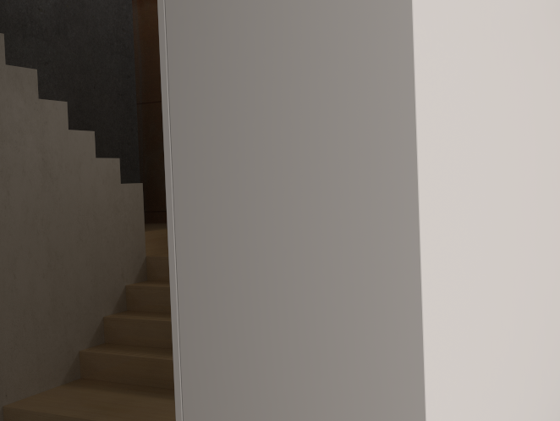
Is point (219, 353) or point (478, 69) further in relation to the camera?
point (478, 69)

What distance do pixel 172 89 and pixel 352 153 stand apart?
46 centimetres

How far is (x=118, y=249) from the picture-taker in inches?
206

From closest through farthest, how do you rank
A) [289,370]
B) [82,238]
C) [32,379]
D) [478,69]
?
[289,370] < [478,69] < [32,379] < [82,238]

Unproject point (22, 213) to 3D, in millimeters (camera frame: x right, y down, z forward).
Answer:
(-1544, 15, 4451)

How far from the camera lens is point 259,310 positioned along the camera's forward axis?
1.64m

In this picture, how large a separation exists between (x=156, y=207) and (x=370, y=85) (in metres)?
5.35

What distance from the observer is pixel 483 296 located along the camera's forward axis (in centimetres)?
194

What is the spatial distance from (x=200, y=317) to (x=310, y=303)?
28 centimetres

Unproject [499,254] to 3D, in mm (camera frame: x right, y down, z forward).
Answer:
(616, 123, 2126)

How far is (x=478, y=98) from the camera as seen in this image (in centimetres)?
193

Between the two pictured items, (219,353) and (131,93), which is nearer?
(219,353)

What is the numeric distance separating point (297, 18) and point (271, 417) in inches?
33.6

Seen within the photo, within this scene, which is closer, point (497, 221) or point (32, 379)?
point (497, 221)

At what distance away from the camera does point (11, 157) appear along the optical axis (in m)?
4.38

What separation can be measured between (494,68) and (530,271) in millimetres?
810

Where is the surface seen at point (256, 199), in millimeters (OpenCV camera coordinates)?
(-51, -24, 1625)

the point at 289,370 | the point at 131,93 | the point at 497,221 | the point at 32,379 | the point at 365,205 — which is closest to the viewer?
the point at 365,205

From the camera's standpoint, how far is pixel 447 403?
5.29 feet

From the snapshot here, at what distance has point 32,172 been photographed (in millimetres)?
4527

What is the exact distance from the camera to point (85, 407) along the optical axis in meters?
4.22

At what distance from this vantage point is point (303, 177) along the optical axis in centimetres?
157

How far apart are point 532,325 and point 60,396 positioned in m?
2.97
